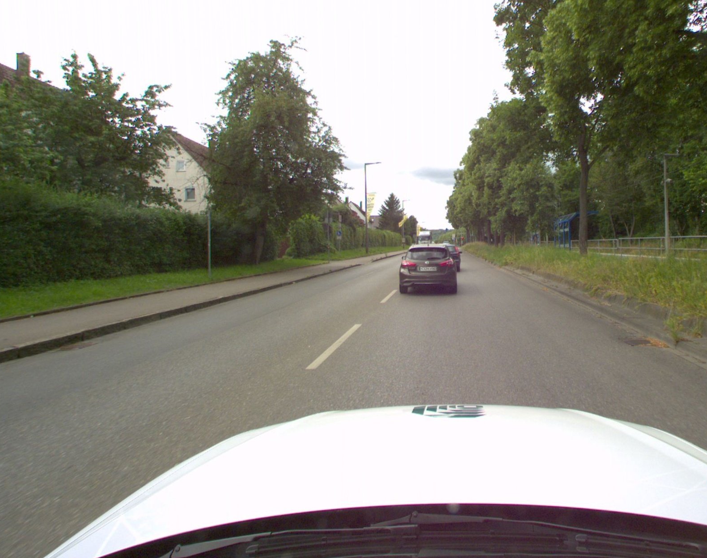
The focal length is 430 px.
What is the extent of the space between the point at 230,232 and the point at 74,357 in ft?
60.2

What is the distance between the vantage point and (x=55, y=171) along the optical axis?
47.6 feet

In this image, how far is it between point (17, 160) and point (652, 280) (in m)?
16.2

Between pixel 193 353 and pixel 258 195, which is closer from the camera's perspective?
pixel 193 353

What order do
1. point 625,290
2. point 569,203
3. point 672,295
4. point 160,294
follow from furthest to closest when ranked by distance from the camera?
point 569,203 > point 160,294 > point 625,290 > point 672,295

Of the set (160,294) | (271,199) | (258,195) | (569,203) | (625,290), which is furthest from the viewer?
(569,203)

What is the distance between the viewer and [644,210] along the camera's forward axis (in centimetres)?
4081

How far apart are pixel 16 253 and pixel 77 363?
10.1 m

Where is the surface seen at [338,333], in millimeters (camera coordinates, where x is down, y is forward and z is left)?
(919, 7754, 165)

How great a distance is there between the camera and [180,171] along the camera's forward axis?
45.2 meters

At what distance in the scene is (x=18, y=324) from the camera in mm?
10394

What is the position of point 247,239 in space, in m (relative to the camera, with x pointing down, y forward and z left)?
(-2.55, 29.44, 6.36)

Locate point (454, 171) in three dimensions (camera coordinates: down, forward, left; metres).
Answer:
(-16.08, 63.38, -15.60)

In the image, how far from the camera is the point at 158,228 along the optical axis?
2030 centimetres

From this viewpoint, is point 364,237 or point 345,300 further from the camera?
point 364,237

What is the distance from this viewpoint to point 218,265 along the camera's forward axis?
26.3m

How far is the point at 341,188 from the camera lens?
29.4m

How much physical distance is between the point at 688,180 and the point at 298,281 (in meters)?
29.9

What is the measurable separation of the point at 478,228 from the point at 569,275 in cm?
6642

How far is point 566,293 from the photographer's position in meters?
11.2

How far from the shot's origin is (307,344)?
709cm

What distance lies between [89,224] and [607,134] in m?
16.9

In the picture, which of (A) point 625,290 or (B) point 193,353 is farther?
(A) point 625,290
